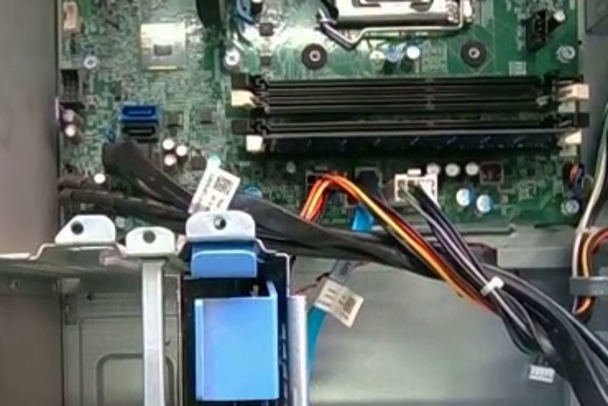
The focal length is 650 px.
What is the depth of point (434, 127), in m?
0.295
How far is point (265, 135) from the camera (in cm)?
27.7
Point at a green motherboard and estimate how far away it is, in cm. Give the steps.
Pixel: (137, 45)
Edge pixels: (59, 63), (579, 63)
Apparent size = 579 - 59 = 520 px
Actual size ~ 24.4 cm
Distance = focal length * actual size / apparent size = 650 * 24.4 / 520 = 30.5 cm
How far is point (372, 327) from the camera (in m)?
0.323
